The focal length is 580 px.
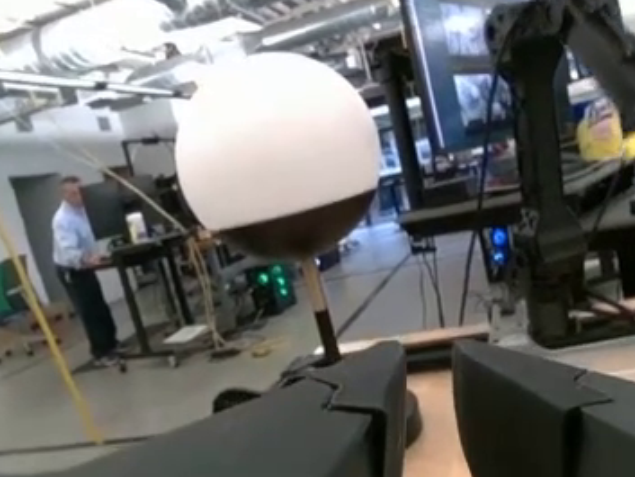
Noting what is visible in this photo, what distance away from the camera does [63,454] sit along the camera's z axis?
125.12 inches

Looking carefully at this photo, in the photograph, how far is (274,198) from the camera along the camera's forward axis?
0.525 meters

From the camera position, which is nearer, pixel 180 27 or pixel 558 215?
pixel 558 215

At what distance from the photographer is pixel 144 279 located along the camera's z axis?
480.6 centimetres

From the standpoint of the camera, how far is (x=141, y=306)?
4.907 meters

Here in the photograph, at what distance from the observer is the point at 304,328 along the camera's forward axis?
14.623ft

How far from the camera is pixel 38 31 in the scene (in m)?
4.723

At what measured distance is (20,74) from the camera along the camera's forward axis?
4.884m

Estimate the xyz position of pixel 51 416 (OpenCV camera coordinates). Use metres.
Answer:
(-1.698, 1.145, 3.831)

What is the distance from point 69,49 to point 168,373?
2.634 metres

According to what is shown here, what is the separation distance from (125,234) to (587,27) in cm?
427.1

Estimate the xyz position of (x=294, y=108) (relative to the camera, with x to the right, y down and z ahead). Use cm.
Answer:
(-2.0, -11.7, 53.5)

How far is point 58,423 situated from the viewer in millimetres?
3677

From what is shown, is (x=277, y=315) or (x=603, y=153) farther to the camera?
(x=277, y=315)

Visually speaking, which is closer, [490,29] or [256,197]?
[256,197]

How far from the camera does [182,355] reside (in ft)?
14.941

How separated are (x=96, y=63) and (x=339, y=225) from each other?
16.562 feet

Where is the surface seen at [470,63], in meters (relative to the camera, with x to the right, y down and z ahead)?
(0.364, -0.413, 1.367)

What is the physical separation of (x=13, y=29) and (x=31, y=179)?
1.360 meters

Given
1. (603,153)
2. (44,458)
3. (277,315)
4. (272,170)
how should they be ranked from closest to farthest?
(272,170), (603,153), (44,458), (277,315)

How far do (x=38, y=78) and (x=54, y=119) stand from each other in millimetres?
583

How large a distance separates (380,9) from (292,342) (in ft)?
9.168

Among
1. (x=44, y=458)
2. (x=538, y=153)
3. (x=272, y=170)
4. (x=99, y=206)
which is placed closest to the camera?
(x=272, y=170)
